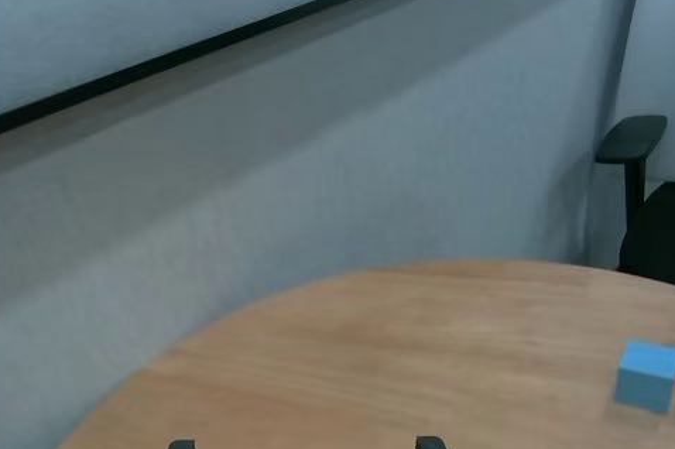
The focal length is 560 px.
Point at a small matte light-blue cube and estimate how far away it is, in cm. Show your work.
Position in the image: (648, 369)
Edge pixels: (639, 406), (655, 343)
Apparent size = sqrt((655 - 639)^2 + (406 - 343)^2) = 65 px
Actual size ≈ 4.2 cm
Depth = focal length * actual size / apparent size = 560 * 4.2 / 65 = 36.2 cm
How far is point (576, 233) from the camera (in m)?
1.318
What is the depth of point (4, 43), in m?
0.358
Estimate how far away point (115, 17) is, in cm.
40.4
